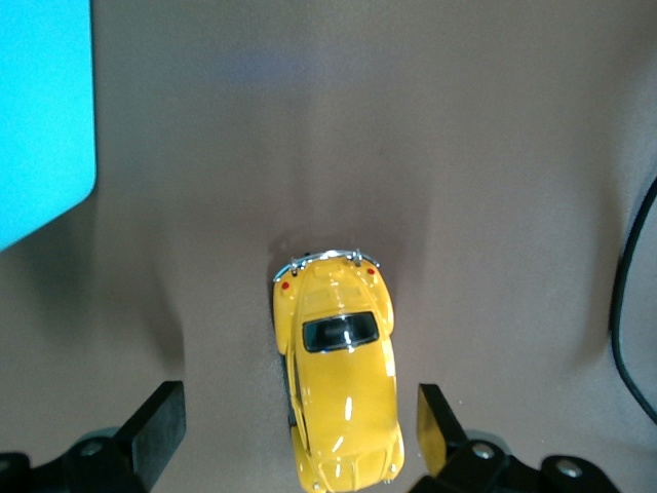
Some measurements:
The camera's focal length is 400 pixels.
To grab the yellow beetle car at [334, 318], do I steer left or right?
right
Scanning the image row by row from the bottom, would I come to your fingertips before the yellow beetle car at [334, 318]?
yes
